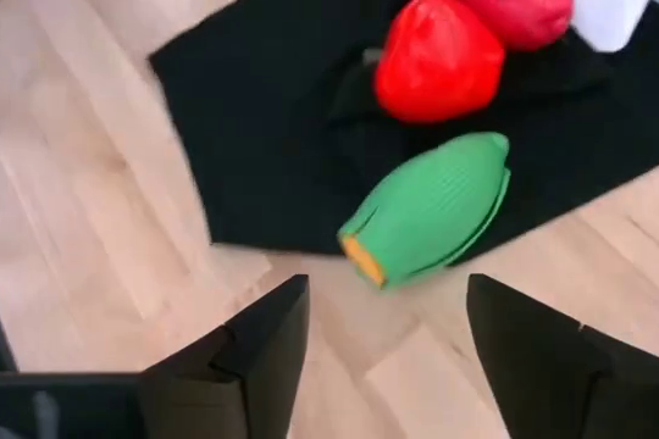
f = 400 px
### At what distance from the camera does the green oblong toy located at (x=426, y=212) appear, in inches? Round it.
6 in

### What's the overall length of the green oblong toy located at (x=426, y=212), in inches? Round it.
4 in

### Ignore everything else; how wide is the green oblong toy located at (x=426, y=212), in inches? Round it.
2 in

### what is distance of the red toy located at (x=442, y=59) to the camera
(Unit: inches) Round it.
7 in

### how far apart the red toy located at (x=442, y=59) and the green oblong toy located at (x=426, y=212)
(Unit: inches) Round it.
3 in

